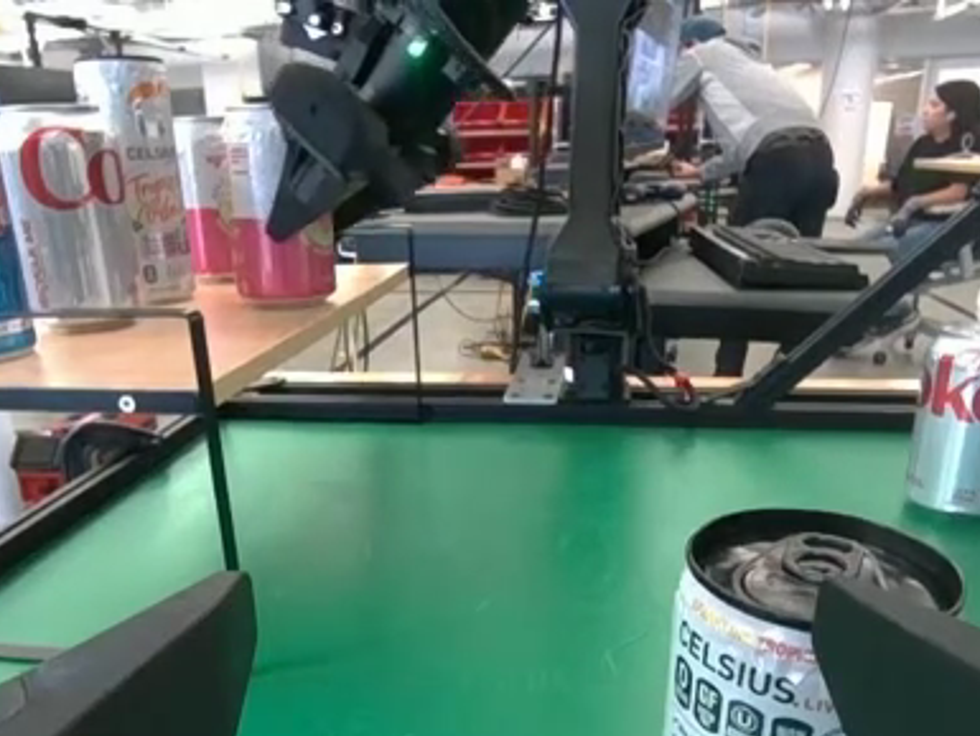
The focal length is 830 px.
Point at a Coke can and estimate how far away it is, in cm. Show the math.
Pixel: (62, 161)
Edge pixels: (50, 106), (89, 306)
Apparent size = sqrt((89 - 50)**2 + (306 - 106)**2) = 204 px
Actual size ~ 10.8 cm
Depth = focal length * actual size / apparent size = 830 * 10.8 / 204 = 43.9 cm
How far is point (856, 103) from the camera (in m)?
3.58
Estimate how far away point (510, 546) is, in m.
0.53
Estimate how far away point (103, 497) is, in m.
0.61
